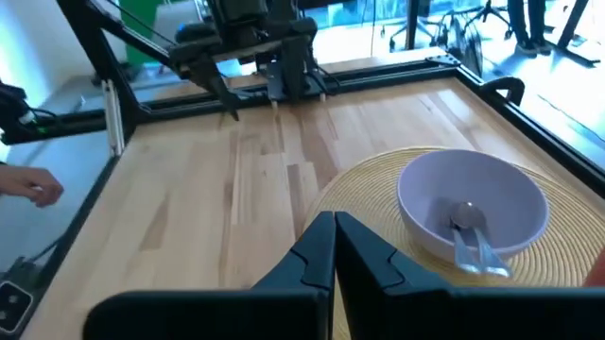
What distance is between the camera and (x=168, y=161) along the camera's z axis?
1.762 feet

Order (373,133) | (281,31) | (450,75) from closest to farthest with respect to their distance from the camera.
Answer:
1. (281,31)
2. (373,133)
3. (450,75)

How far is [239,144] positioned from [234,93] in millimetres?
160

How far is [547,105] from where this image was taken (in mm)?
2061

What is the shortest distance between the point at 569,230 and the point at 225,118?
57.3 cm

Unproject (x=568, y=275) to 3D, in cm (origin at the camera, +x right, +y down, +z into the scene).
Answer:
(27.7, 11.0, 32.2)

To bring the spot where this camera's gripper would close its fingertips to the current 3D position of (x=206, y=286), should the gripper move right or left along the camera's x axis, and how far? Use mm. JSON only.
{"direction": "left", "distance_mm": 124}

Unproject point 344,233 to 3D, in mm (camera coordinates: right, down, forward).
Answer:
(11, 17, 85)

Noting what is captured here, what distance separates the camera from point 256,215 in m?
0.424

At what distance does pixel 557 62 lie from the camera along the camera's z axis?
8.116ft

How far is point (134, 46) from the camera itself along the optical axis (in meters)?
0.542

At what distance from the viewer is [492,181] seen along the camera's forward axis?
359 millimetres

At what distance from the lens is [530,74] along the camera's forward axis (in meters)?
2.385

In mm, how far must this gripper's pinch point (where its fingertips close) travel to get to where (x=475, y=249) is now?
236

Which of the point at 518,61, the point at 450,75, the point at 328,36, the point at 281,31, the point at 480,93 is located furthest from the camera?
the point at 328,36

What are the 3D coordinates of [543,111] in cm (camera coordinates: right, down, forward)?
(157.5, -39.3, 202.7)

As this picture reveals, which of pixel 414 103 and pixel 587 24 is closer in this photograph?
pixel 414 103

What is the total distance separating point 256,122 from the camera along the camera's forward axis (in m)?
0.606

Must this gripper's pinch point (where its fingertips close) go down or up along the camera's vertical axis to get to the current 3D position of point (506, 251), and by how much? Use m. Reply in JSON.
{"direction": "down", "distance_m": 0.052}

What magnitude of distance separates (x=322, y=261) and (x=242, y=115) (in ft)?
1.939

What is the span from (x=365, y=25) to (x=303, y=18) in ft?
10.632

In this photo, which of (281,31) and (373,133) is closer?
(281,31)

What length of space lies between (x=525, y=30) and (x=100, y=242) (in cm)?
342.9

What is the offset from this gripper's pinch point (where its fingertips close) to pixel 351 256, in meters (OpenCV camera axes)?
(0.001, 0.003, -0.032)

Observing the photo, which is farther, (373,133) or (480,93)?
(480,93)

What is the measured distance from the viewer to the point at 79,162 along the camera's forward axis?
1.813 ft

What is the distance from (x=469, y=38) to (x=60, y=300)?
117.07 inches
